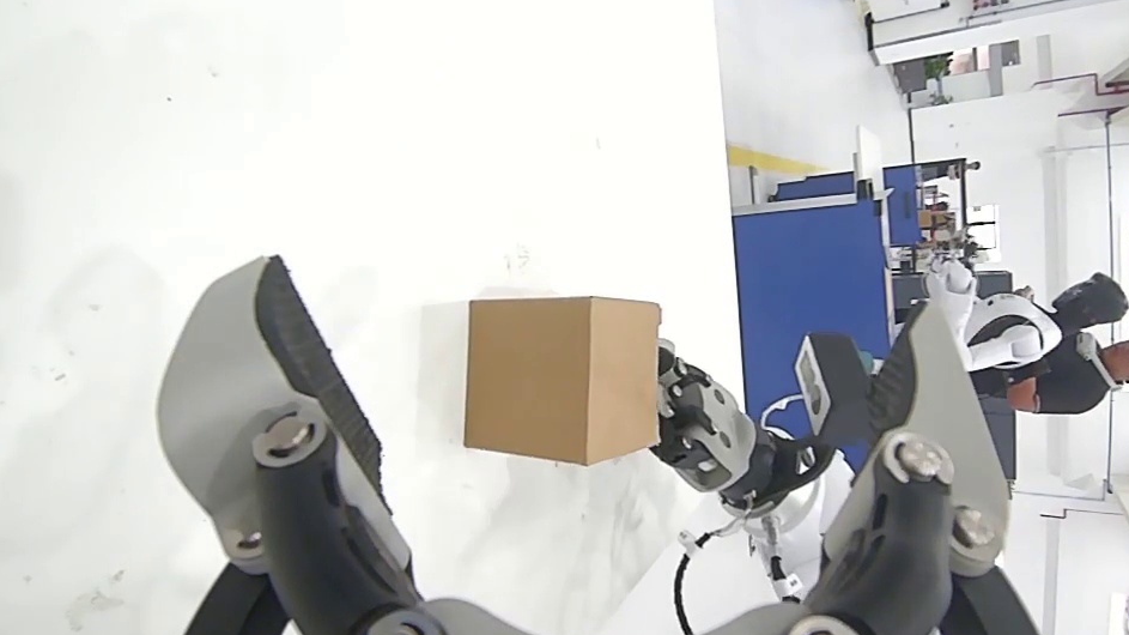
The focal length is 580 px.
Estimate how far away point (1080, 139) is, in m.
5.365
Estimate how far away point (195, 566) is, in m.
0.195
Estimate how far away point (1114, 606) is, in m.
4.878
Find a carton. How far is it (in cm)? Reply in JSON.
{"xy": [562, 378], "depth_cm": 28.4}
